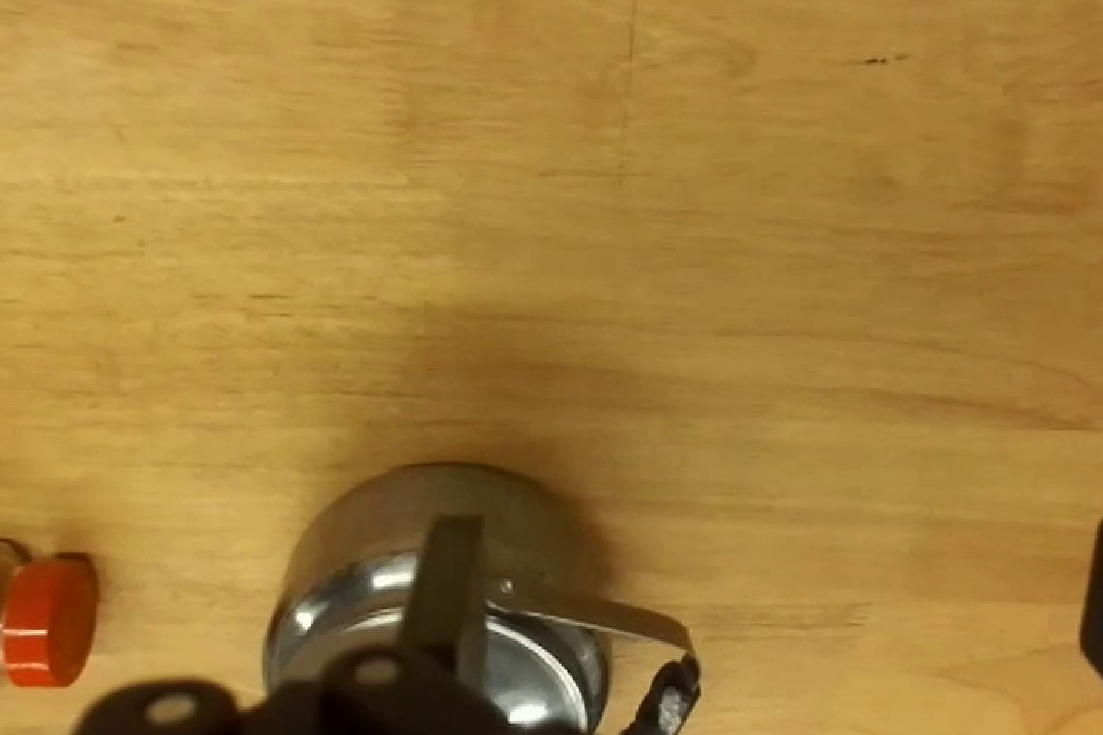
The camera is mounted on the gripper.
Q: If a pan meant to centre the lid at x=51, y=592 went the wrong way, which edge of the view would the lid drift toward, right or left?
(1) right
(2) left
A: 2
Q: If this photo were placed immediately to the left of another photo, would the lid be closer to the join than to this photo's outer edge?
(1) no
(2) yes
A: 1
